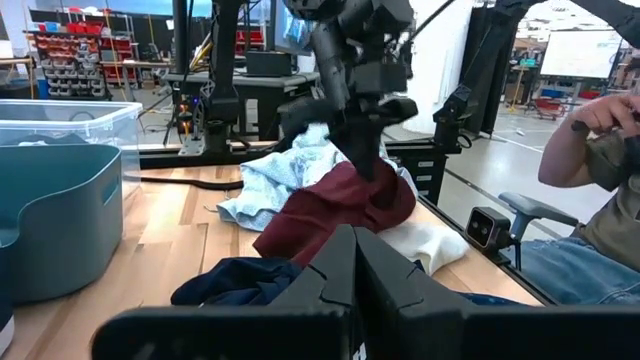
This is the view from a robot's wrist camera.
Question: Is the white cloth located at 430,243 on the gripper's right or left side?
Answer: right

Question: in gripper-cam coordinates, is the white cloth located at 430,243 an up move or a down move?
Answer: down

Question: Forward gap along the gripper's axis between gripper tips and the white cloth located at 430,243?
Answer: about 29.3 centimetres

